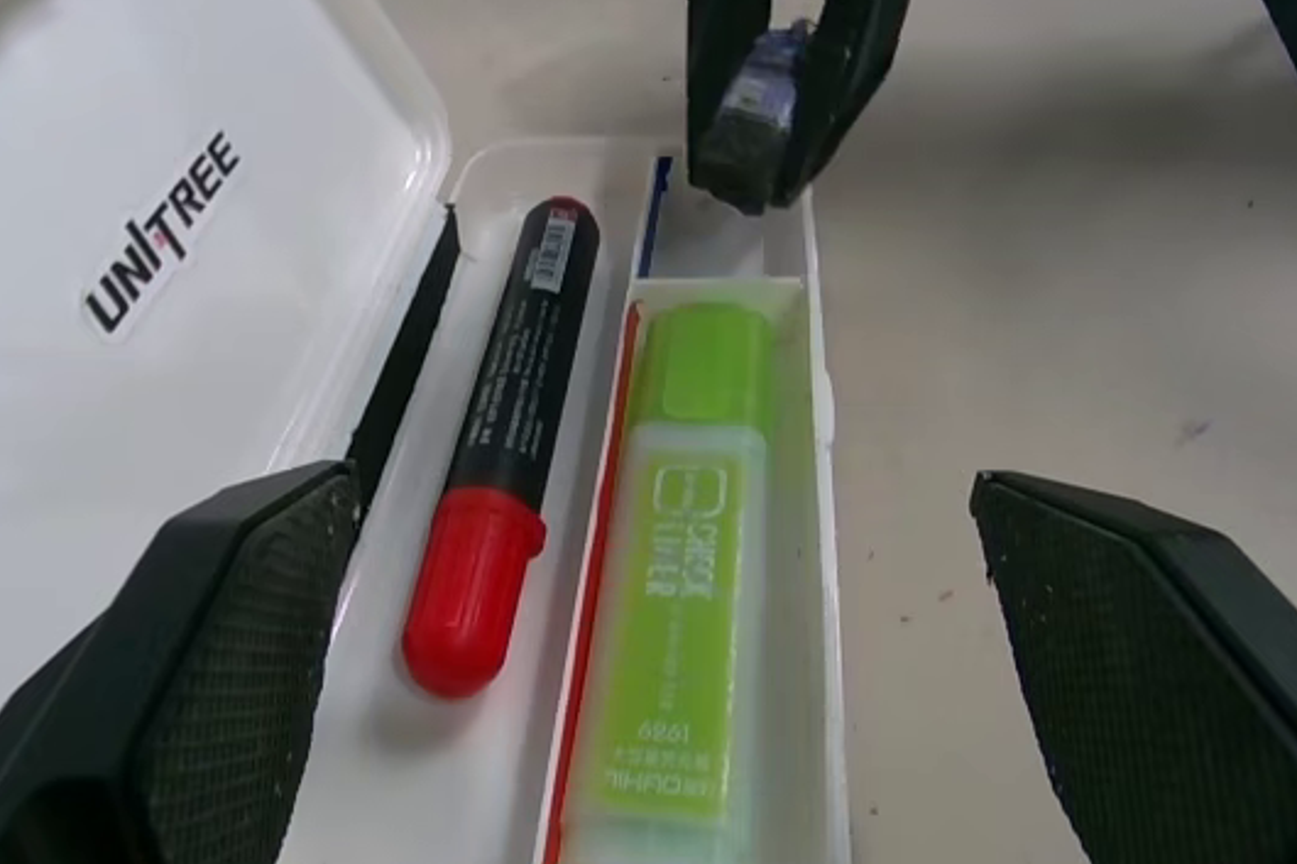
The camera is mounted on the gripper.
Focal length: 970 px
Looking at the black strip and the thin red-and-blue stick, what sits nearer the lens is the thin red-and-blue stick.
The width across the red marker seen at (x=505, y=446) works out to 0.017 m.
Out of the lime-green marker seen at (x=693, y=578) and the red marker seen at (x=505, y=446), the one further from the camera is the red marker.
